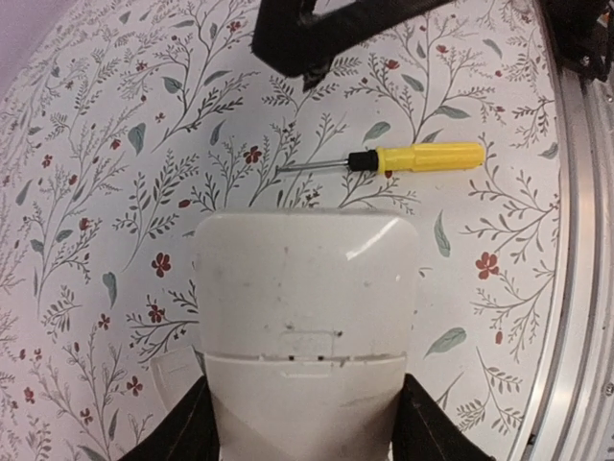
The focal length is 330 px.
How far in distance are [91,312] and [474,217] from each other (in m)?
0.29

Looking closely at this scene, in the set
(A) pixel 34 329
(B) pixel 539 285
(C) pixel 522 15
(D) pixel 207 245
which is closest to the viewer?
(D) pixel 207 245

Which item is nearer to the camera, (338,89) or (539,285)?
(539,285)

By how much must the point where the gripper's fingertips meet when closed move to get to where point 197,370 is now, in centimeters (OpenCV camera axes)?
(-7.2, 4.4, 10.2)

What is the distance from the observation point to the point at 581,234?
0.19 meters

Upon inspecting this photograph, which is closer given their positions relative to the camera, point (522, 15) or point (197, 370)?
point (197, 370)

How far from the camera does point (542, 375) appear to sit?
168 millimetres

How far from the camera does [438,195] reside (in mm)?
214

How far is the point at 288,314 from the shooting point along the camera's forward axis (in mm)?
76

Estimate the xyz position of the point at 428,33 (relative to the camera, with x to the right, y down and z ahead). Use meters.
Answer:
(0.118, -0.184, 0.261)

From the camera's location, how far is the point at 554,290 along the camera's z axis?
7.24 inches

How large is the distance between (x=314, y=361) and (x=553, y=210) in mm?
228

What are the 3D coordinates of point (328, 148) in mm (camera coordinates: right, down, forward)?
(18, -56, 233)

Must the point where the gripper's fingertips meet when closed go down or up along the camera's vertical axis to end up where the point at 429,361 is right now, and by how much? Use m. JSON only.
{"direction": "down", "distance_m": 0.033}

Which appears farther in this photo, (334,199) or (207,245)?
(334,199)

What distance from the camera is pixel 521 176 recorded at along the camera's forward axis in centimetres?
21.1

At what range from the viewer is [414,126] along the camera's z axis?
23.1 centimetres

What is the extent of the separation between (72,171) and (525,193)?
0.39m

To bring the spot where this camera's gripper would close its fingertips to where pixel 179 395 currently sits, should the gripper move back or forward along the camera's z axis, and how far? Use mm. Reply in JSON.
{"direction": "forward", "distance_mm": 98}

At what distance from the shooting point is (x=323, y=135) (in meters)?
0.24

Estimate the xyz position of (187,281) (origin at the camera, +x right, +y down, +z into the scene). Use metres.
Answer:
(-0.081, 0.039, 0.215)

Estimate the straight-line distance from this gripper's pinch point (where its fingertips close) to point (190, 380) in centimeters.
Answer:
13.7

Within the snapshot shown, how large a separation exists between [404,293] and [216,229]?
0.05 meters

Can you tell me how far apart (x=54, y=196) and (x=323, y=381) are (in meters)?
0.31

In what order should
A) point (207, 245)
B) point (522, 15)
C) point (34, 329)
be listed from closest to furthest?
point (207, 245), point (34, 329), point (522, 15)

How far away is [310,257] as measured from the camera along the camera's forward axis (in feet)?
0.24

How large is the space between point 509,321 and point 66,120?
44.7 centimetres
